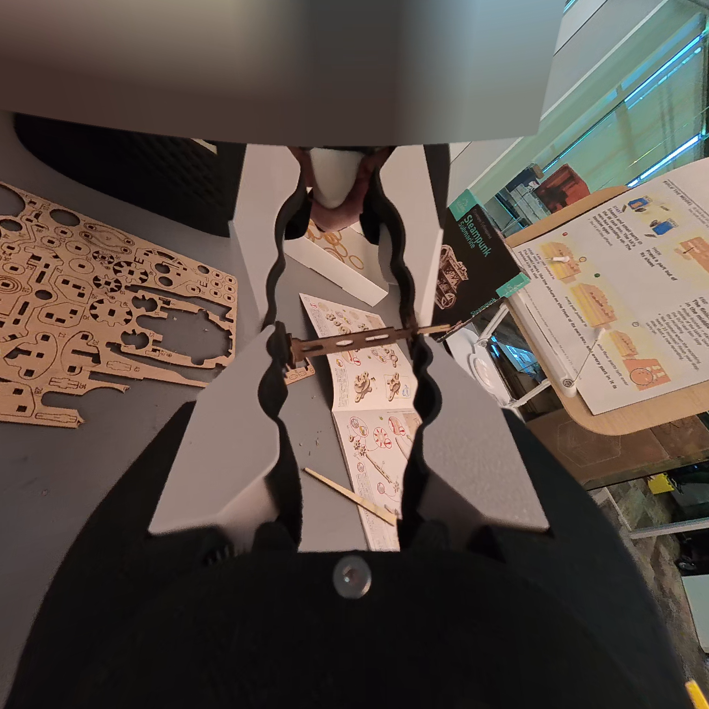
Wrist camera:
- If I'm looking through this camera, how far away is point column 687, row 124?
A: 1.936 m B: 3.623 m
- B
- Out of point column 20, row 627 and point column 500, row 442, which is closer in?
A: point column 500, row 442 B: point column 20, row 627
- A
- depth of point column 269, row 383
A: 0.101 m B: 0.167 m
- A
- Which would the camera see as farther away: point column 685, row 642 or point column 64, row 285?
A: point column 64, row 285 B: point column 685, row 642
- B
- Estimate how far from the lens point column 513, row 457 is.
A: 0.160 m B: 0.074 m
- B
